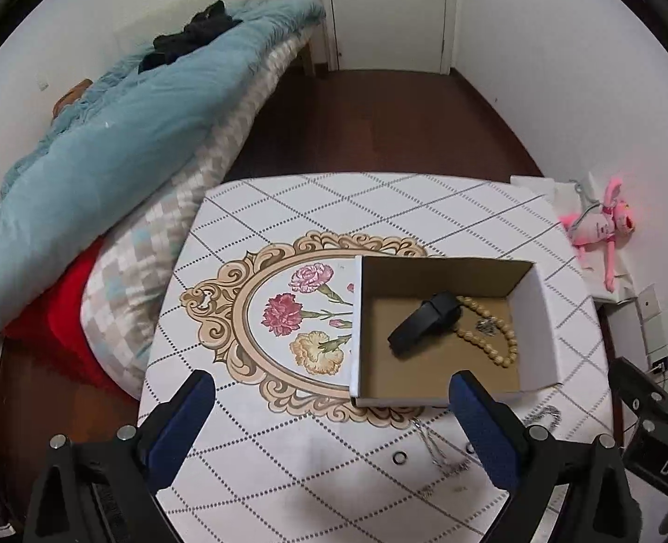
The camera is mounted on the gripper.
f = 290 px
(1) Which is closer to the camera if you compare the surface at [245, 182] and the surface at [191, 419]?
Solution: the surface at [191, 419]
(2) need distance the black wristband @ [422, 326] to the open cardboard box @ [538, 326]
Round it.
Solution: 12 cm
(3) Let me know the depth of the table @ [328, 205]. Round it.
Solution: 37 cm
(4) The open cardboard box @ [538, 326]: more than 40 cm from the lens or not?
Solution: no
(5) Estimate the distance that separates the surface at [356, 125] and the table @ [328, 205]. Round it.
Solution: 111 cm
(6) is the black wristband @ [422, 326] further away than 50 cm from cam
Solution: no
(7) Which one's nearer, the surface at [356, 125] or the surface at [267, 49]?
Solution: the surface at [267, 49]
